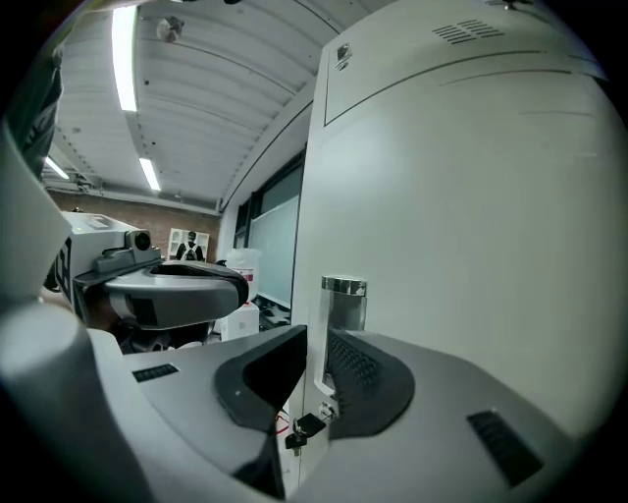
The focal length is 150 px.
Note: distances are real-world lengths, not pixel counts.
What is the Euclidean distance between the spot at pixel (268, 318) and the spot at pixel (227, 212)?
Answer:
About 2634 mm.
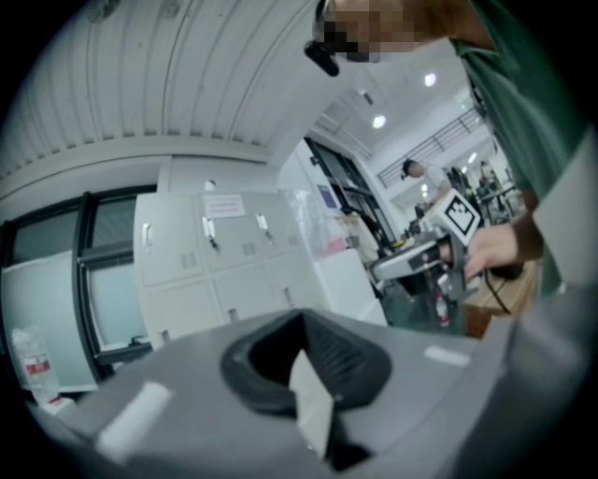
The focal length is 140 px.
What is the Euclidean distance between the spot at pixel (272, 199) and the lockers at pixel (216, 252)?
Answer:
About 512 mm.
